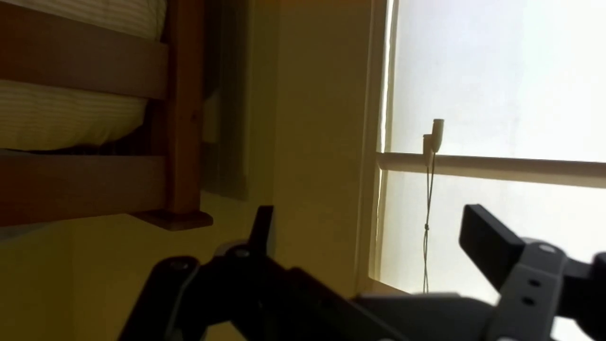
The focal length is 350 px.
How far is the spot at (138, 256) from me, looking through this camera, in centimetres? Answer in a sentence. The camera is separated from the spot at (138, 256) by 64.9 cm.
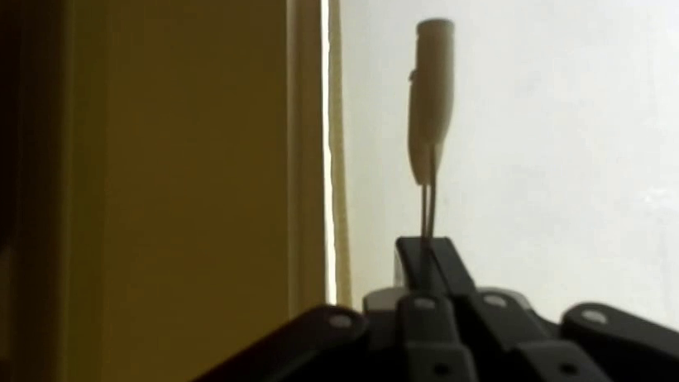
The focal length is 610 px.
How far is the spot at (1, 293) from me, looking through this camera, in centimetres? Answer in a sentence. The camera is separated from the spot at (1, 293) by 46.0 cm.
